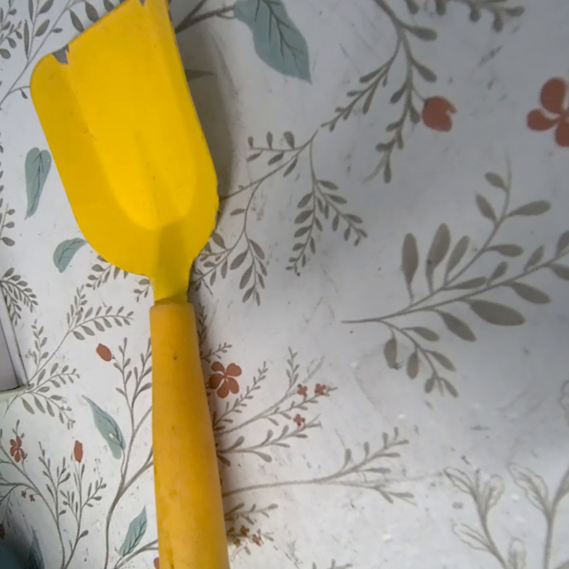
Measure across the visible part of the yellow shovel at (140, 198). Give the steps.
Actual span ≈ 17.6 cm
Endpoints: (95, 24), (224, 521)
Span in pixels = √((224 − 95)² + (521 − 24)²) = 513 px
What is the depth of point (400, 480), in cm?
14.6
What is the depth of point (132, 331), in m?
0.20
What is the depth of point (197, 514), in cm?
15.5
